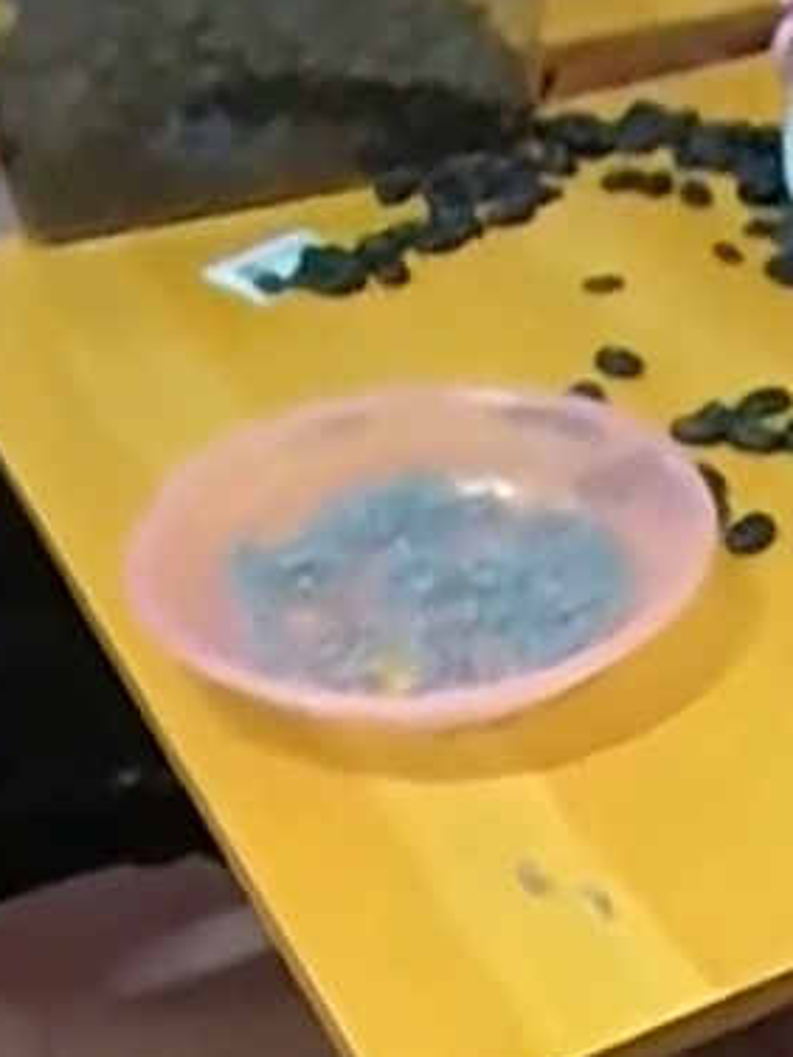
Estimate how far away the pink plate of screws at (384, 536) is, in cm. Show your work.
Endpoints: (123, 559), (715, 559)
Physical span ≈ 20.7 cm
Span in pixels = 715 − 123 = 592 px
Focal length ≈ 2110 px
Depth = focal length × physical span ÷ span in pixels = 2110 × 20.7 ÷ 592 = 73.8 cm
